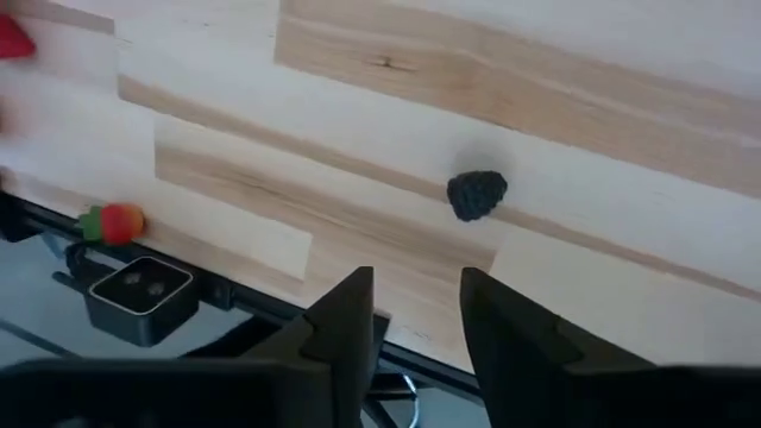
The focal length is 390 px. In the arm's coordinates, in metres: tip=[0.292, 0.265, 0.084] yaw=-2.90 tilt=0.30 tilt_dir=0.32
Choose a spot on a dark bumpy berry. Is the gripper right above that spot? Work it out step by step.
Dark bumpy berry: at (476, 196)
Spot straight below the gripper: (454, 197)
Error right in the picture ≈ 0.009 m
Error up in the picture ≈ 0.001 m
Picture right, in the arm's axes = (cos(yaw), sin(yaw)) = (cos(-2.90), sin(-2.90)) = (-0.971, -0.239)
Picture up, in the arm's axes = (-sin(yaw), cos(yaw)) = (0.239, -0.971)
Move = error right × picture right + error up × picture up = 0.009 × (-0.971, -0.239) + 0.001 × (0.239, -0.971) = (-0.008, -0.003) m
New position = tip + move = (0.292, 0.265) + (-0.008, -0.003) = (0.284, 0.262) m
Length of the move = √((-0.008)² + (-0.003)²) = 0.009 m
Lined up (within 0.02 m)? 0.009 < 0.02, so yes
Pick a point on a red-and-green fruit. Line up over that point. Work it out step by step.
Red-and-green fruit: at (113, 222)
Spot straight below the gripper: (454, 197)
Error right in the picture ≈ -0.215 m
Error up in the picture ≈ -0.041 m
Picture right, in the arm's axes = (cos(yaw), sin(yaw)) = (cos(-2.90), sin(-2.90)) = (-0.971, -0.239)
Picture up, in the arm's axes = (-sin(yaw), cos(yaw)) = (0.239, -0.971)
Move = error right × picture right + error up × picture up = -0.215 × (-0.971, -0.239) + (-0.041) × (0.239, -0.971) = (0.199, 0.091) m
New position = tip + move = (0.292, 0.265) + (0.199, 0.091) = (0.491, 0.356) m
Length of the move = √(0.199² + 0.091²) = 0.219 m
Lined up to begin with (within 0.02 m)? 0.219 ≥ 0.02, so no
